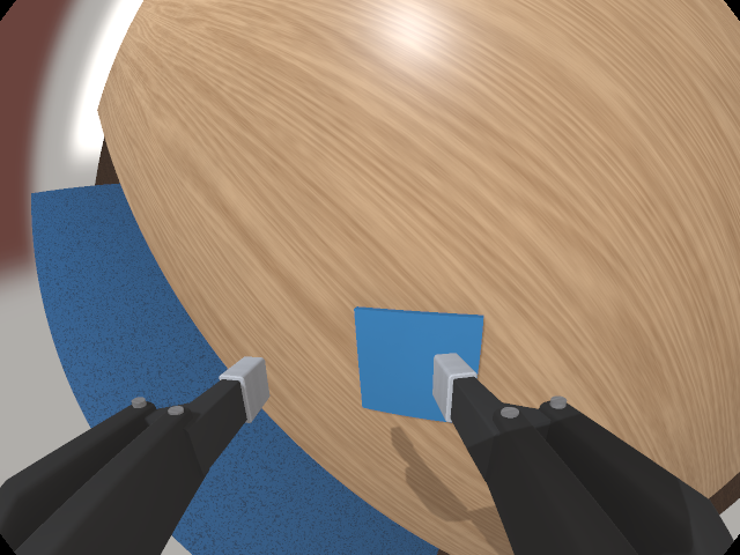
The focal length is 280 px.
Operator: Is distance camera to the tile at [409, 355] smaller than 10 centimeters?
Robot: No.
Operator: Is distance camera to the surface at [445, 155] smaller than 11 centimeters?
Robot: No.
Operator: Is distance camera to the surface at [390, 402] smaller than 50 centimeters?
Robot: Yes.
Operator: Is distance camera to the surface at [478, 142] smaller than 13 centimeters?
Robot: No.
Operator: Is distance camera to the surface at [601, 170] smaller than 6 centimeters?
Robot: No.
